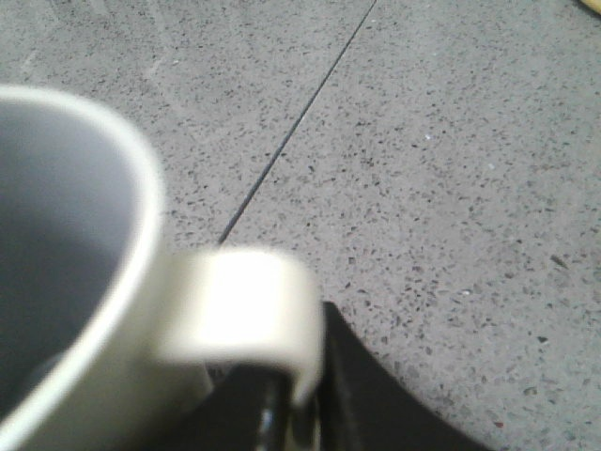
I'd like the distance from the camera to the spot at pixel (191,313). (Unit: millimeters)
57 millimeters
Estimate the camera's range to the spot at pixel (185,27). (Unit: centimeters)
28.9 centimeters
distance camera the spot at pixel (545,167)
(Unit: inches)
7.0 inches
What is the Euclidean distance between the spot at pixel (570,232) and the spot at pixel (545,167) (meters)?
0.030 meters
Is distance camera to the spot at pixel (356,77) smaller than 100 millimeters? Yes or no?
No
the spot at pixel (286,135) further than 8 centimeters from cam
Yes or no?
Yes
